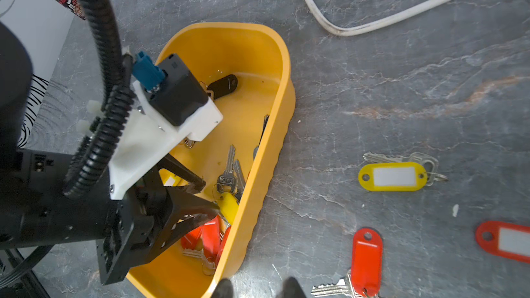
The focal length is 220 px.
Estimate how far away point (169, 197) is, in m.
0.168
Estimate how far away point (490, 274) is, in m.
0.148
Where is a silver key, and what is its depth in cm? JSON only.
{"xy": [226, 180], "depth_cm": 24.6}
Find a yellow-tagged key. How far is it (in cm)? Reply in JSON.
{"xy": [398, 175], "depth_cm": 17.9}
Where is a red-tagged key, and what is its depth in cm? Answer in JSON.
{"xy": [366, 270], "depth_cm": 17.6}
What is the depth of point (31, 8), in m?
0.499
